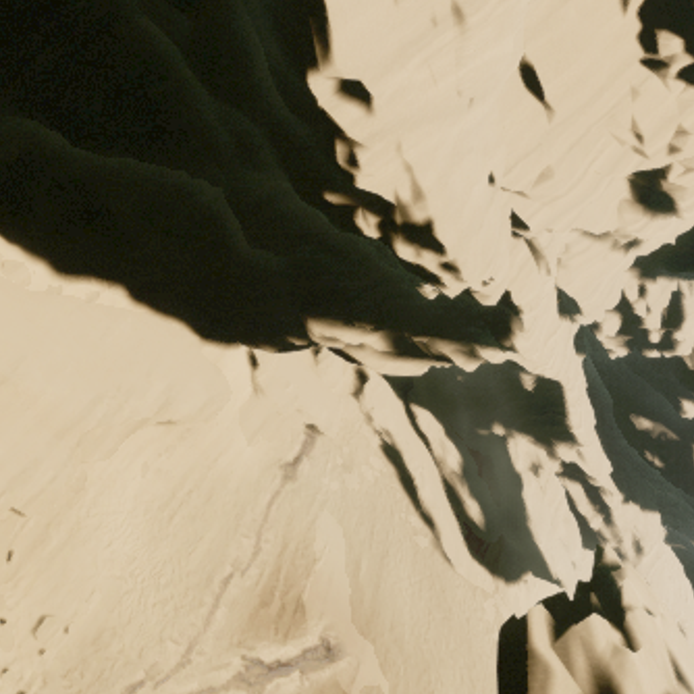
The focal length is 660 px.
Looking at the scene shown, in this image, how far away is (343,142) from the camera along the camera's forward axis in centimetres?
928

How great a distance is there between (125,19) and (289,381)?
73.2 feet

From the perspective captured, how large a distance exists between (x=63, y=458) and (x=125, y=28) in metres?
13.6

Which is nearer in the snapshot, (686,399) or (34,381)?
(34,381)

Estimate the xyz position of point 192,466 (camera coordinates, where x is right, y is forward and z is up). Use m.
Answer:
(-6.10, 28.74, -4.88)

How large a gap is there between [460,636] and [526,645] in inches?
1090

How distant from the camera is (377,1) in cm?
747

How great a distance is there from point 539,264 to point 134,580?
58.4 ft

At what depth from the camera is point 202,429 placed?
29270mm

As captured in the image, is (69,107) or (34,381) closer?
(69,107)

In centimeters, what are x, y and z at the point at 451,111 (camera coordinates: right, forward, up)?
(169, 1017, 370)

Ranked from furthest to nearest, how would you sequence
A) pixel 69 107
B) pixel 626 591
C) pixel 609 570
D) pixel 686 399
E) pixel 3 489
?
pixel 686 399 > pixel 3 489 > pixel 69 107 > pixel 609 570 > pixel 626 591

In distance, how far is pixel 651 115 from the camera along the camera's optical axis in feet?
55.8

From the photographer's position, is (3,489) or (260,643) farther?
(260,643)

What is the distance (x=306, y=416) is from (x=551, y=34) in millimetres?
23902

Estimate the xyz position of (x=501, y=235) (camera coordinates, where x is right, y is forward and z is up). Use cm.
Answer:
(366, 1500, 259)

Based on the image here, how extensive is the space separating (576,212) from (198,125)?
1006 centimetres

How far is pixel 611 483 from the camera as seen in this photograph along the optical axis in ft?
160

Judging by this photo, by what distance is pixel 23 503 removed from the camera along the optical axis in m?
20.5

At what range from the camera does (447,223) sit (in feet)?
36.8

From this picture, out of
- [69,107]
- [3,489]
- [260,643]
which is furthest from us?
[260,643]

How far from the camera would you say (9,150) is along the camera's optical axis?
63.0 feet

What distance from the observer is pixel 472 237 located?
1242 centimetres
